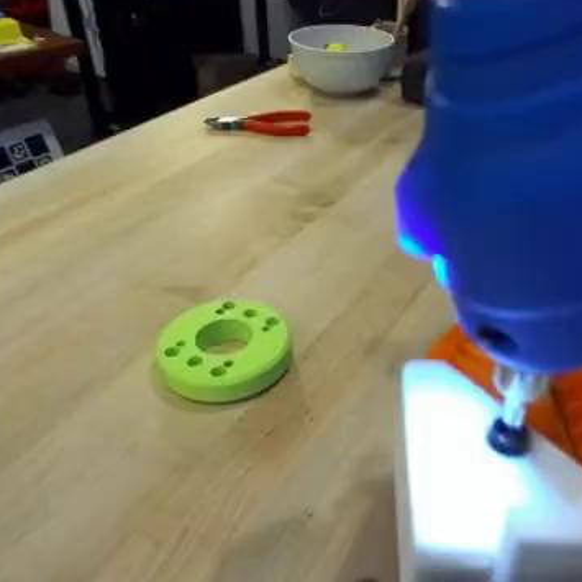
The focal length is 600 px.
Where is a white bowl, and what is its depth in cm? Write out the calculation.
Position in the image: (340, 72)
Endpoints: (294, 59), (391, 59)
Apparent span = 391 - 294 = 97 px
Actual span: about 13.5 cm
Distance = focal length * actual span / apparent span = 600 * 13.5 / 97 = 83.5 cm
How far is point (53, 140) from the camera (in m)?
1.62
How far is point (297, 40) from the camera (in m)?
0.89
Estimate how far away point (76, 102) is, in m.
3.46
